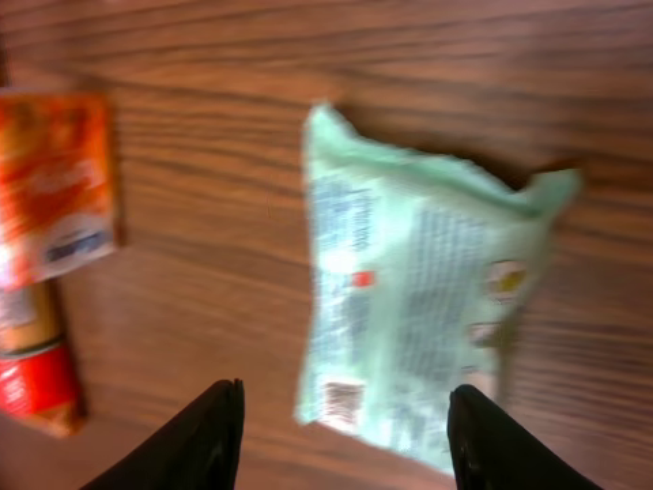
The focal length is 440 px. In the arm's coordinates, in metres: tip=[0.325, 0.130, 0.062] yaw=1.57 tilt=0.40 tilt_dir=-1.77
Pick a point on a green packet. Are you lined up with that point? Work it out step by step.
Green packet: pixel (429, 237)
Going straight down, the gripper lands at: (414, 297)
Gap right in the picture ~ 0.003 m
Gap up in the picture ~ 0.021 m
Picture right, in the arm's axes = (cos(yaw), sin(yaw)) = (cos(1.57), sin(1.57)) = (0.001, 1.000)
Picture up, in the arm's axes = (-sin(yaw), cos(yaw)) = (-1.000, 0.001)
Move = gap right * picture right + gap up * picture up = 0.003 * (0.001, 1.000) + 0.021 * (-1.000, 0.001) = (-0.021, 0.003) m
Goal = tip + move = (0.325, 0.130) + (-0.021, 0.003) = (0.304, 0.133) m
Distance to move = sqrt((-0.021)**2 + 0.003**2) = 0.021 m
Lined up (within 0.02 m)? 0.021 >= 0.02, so no
